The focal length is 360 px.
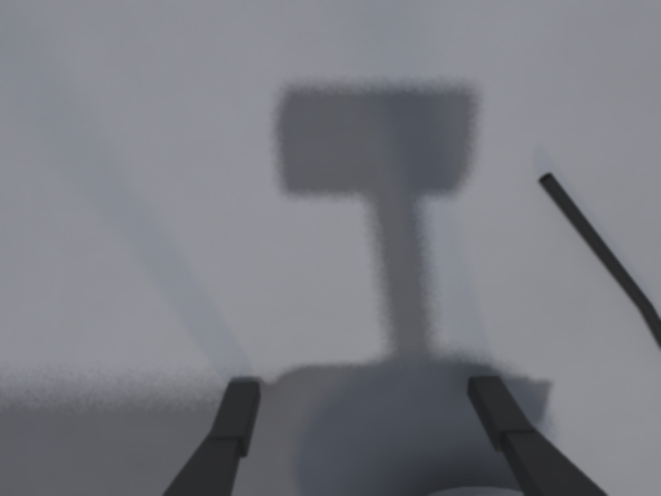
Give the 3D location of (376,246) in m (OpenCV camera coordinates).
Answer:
(0.013, -0.001, 0.107)

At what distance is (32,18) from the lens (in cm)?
8.8

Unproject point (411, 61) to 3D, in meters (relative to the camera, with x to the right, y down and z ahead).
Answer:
(0.020, -0.047, 0.091)

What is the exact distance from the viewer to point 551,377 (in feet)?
0.400

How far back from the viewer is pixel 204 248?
0.349 feet

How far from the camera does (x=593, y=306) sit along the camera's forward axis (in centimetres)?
11.4

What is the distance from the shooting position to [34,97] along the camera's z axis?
3.67 inches

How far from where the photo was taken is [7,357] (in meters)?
0.118

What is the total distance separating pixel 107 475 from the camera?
0.440 ft

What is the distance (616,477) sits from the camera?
0.137 m

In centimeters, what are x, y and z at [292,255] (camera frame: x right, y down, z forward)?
(-1.1, 0.2, 10.7)

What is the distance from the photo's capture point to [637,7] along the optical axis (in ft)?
0.289
